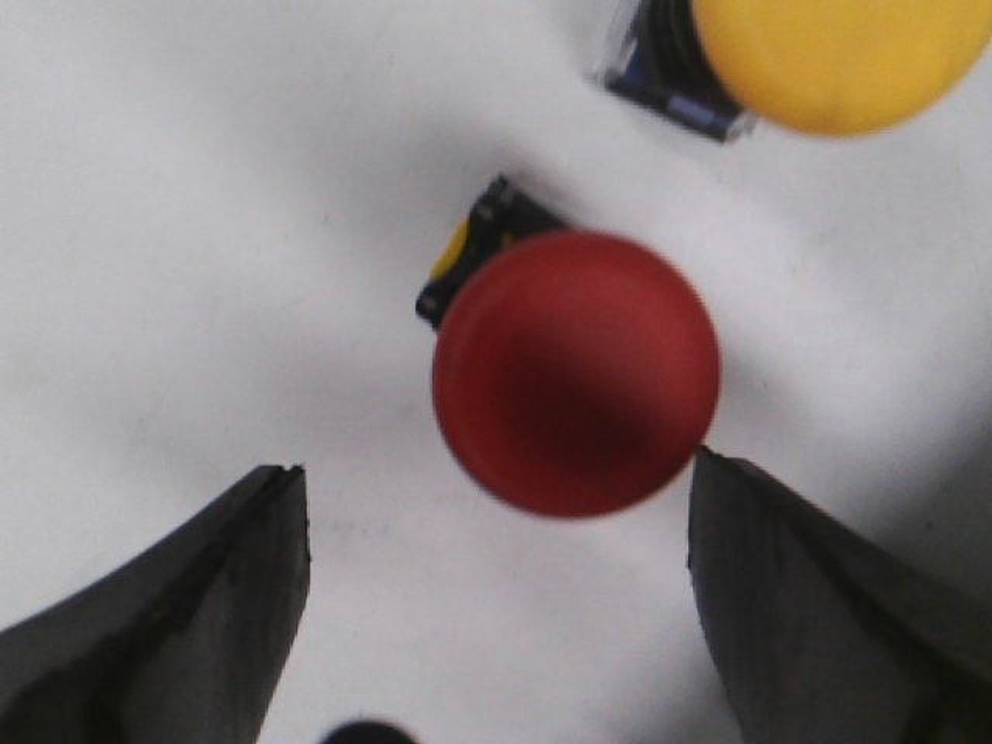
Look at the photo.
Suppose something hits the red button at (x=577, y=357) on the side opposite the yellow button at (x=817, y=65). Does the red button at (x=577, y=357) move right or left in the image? Right.
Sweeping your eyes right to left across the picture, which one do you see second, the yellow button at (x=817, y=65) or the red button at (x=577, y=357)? The red button.
